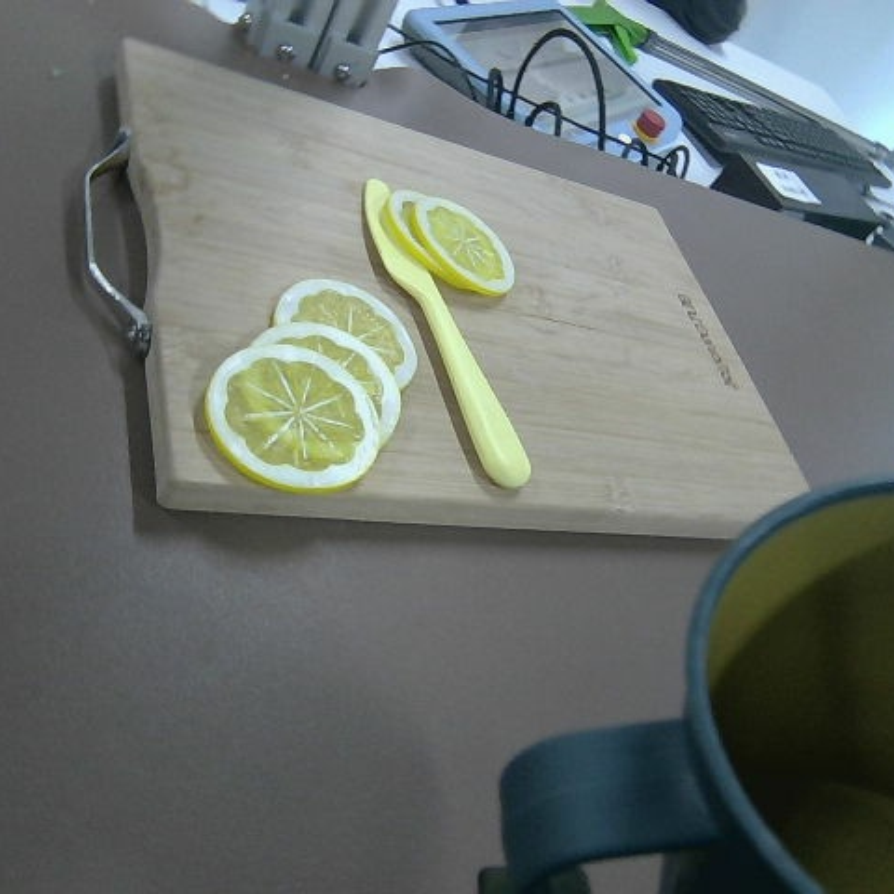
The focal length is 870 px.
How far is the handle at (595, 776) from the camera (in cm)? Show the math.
Real size ≈ 1.7 cm
Edges: (584, 732), (615, 855)
Size in the image = √((615 - 584)² + (855 - 732)²) = 127 px
Distance from the camera = focal length · real size / size in the image = 870 · 1.7 / 127 = 11.6 cm
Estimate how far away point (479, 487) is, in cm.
32.1
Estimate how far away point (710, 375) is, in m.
0.465
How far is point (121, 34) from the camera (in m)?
0.406
